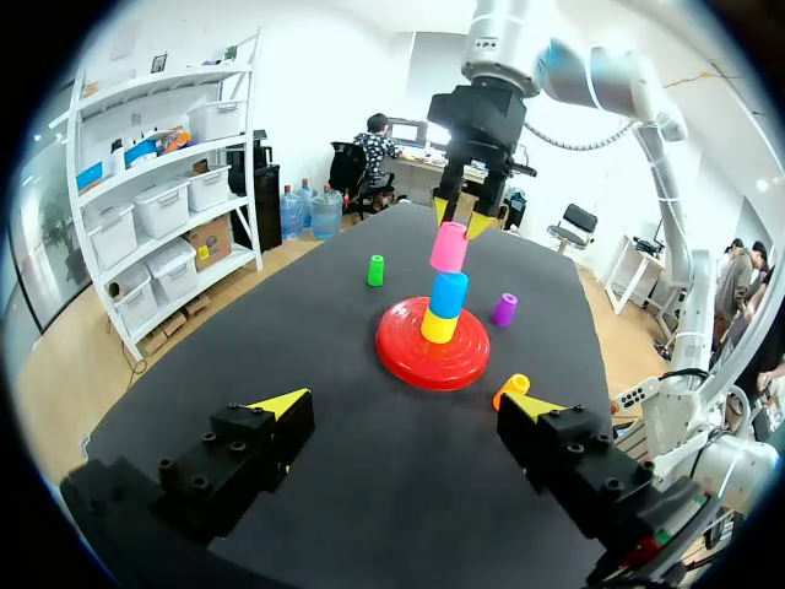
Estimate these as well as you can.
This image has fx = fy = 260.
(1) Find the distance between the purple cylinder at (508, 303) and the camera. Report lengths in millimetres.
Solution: 421 millimeters
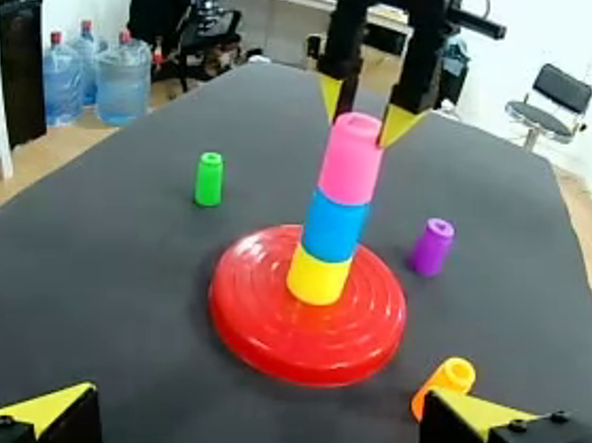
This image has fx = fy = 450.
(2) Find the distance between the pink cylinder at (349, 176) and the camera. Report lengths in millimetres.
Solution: 297 millimeters
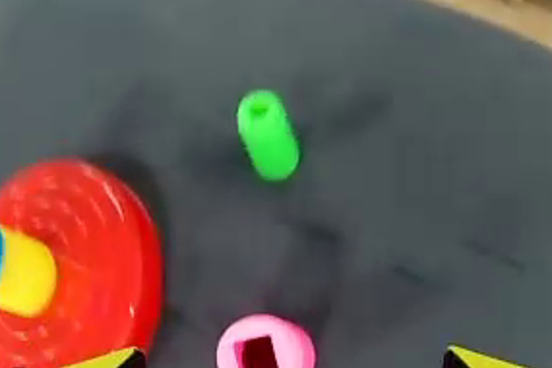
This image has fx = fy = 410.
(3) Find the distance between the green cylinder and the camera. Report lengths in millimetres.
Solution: 220 millimeters
